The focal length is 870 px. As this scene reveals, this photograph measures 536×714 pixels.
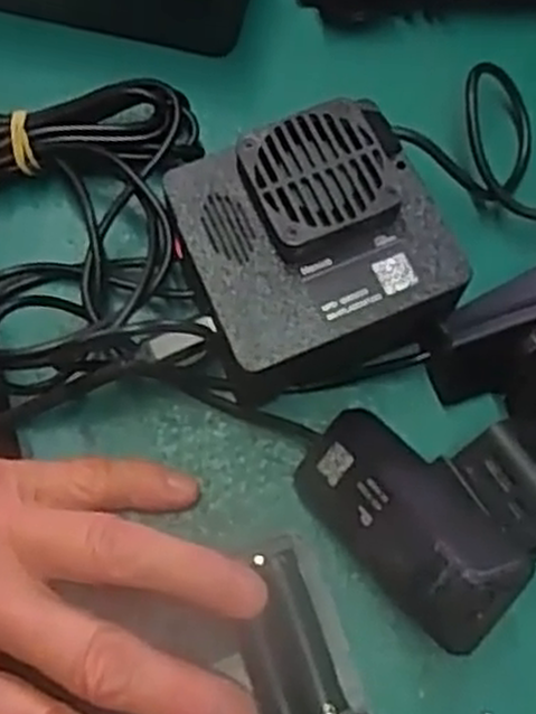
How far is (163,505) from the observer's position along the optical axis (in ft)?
0.909

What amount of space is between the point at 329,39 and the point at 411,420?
150 mm

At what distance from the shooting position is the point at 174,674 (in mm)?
255

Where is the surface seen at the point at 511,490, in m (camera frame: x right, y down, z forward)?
(0.071, 0.038, 0.264)

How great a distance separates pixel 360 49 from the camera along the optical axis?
33.2cm

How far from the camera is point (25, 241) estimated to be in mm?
318

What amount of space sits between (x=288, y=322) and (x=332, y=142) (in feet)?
0.184

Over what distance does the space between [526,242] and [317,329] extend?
106 mm

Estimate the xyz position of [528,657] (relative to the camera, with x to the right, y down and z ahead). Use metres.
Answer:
(0.077, 0.088, 0.277)

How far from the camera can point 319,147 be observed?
25.6 centimetres

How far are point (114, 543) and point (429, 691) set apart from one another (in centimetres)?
10.5

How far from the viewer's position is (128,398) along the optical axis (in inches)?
11.65

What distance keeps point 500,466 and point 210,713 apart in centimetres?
10.9

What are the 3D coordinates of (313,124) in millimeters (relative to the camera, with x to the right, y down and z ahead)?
(14, -70, 257)

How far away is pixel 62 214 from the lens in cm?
31.6

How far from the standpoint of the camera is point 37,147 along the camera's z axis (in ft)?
0.968

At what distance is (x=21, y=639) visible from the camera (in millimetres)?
242

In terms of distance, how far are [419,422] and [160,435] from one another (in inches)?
3.38
